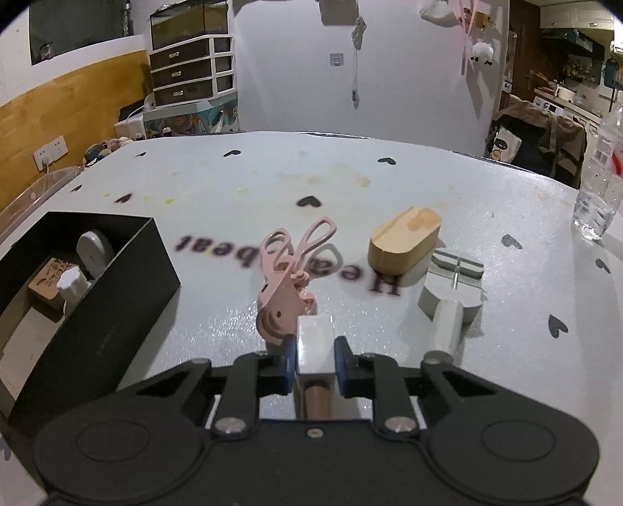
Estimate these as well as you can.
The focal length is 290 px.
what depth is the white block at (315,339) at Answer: 14.0 cm
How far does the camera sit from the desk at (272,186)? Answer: 34.8 cm
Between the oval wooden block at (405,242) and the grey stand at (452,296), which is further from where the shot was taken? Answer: the oval wooden block
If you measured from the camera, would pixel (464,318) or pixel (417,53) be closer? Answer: pixel (464,318)
